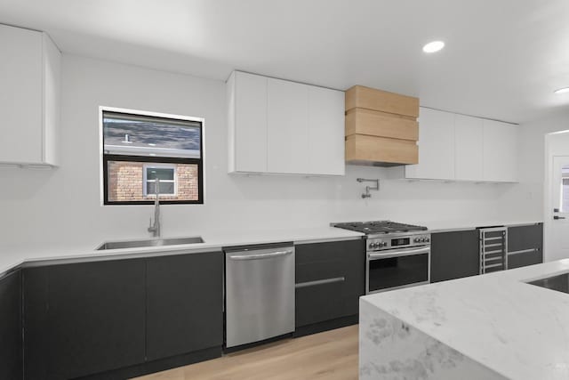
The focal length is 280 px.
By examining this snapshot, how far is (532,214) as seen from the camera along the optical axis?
418cm

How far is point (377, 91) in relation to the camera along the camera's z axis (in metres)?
2.92

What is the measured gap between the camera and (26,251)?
182 cm

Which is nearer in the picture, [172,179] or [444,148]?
[172,179]

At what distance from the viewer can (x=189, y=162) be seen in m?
2.69

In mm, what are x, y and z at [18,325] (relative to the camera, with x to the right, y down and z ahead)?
(-1520, 772, 1585)

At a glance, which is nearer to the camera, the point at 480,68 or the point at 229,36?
the point at 229,36

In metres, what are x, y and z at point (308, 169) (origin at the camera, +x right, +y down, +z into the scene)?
(0.25, -0.21, 2.79)

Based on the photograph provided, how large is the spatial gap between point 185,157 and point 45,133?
3.39 feet

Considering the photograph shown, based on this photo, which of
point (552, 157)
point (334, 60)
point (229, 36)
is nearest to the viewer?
point (229, 36)

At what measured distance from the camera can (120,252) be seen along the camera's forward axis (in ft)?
5.98

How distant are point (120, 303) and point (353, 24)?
7.88 feet

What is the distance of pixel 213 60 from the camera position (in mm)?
2340

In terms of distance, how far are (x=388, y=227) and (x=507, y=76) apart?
180cm

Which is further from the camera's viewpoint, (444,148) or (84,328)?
(444,148)

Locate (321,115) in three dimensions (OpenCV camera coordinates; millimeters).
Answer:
(380, -769, 2857)

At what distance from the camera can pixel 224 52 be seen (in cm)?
221

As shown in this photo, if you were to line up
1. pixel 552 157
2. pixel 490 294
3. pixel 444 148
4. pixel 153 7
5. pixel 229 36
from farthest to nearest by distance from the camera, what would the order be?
pixel 552 157 → pixel 444 148 → pixel 229 36 → pixel 153 7 → pixel 490 294

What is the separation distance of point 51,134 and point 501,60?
3578 millimetres

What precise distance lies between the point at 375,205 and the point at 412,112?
3.81 feet

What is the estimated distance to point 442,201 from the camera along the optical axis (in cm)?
403

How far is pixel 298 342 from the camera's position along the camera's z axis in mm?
2348

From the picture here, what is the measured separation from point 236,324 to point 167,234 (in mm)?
1016
